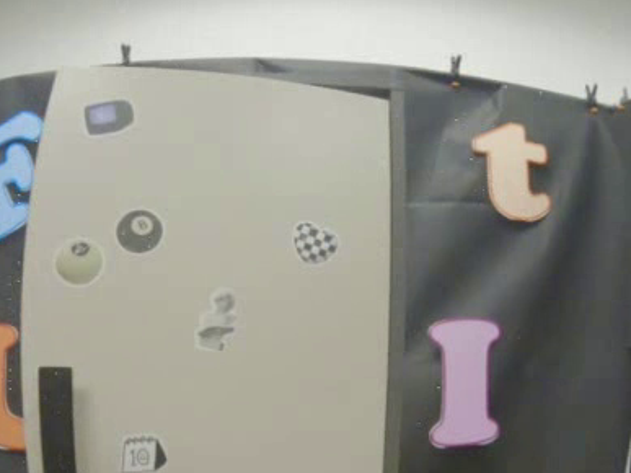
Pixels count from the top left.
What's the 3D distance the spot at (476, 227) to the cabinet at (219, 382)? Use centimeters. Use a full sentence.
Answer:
The spot at (476, 227) and the cabinet at (219, 382) sit about 87.0cm from each other.
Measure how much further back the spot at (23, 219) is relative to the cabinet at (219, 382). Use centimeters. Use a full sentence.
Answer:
The additional distance from the camera to the spot at (23, 219), beyond the cabinet at (219, 382), is 59.0cm.
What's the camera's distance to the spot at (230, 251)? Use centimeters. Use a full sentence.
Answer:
Seen from the camera, the spot at (230, 251) lies at a depth of 52.8cm.
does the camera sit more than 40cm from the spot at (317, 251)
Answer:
Yes
